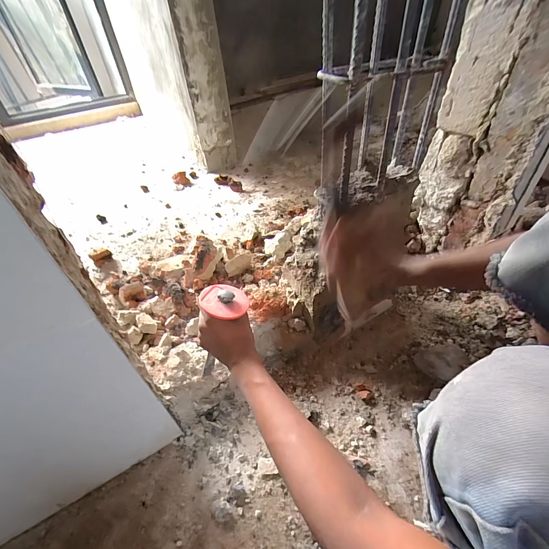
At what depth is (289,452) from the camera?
32.8cm

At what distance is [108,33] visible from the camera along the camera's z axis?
1771mm

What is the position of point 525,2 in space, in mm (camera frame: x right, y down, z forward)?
(401, -435, 479)

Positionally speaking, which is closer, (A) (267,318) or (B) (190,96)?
(A) (267,318)

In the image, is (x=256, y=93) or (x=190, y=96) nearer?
(x=190, y=96)

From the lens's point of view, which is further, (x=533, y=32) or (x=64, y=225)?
(x=64, y=225)

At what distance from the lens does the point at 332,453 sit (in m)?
0.325

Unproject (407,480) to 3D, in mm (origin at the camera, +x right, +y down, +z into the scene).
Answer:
(212, 328, 477)

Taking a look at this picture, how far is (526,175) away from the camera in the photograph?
0.577 meters

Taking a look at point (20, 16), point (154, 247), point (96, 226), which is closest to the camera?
point (154, 247)

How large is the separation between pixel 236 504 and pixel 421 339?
0.474m

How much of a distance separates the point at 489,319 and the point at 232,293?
571 millimetres

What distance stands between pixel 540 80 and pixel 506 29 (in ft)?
0.355

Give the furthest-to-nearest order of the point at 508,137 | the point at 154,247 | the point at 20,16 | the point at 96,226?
the point at 20,16
the point at 96,226
the point at 154,247
the point at 508,137

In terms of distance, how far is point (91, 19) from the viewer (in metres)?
1.807

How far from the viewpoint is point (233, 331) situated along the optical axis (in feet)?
1.528

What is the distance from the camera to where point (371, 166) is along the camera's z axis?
52.2cm

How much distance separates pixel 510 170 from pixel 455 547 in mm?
637

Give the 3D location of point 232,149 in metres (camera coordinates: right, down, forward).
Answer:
(-0.182, -0.541, 1.300)

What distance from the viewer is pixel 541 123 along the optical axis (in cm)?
51.0

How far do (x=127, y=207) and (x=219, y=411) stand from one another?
0.887 metres

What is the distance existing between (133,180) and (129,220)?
1.135 feet

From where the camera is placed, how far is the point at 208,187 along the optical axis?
122.1cm
